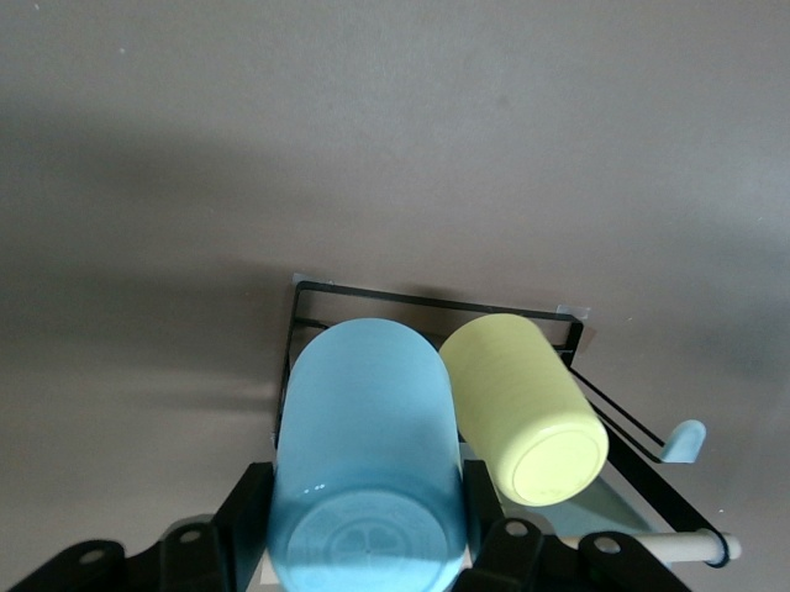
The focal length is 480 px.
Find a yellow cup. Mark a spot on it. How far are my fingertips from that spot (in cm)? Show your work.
Where the fingertips would meet: pixel (368, 482), depth: about 16.4 cm
Yellow cup: pixel (526, 407), depth: about 23.0 cm
Ahead = object depth - fingertip depth = 23.0 - 16.4 = 6.6 cm
Right of the fingertips: about 7.2 cm
Down from the fingertips: about -1.1 cm
Total distance = sqrt(ahead^2 + right^2 + down^2) = sqrt(6.6^2 + 7.2^2 + (-1.1)^2) = 9.8 cm
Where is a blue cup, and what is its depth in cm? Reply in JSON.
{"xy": [367, 456], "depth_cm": 12.9}
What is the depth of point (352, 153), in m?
0.307
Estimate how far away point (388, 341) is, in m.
0.185
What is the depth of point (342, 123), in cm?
29.9
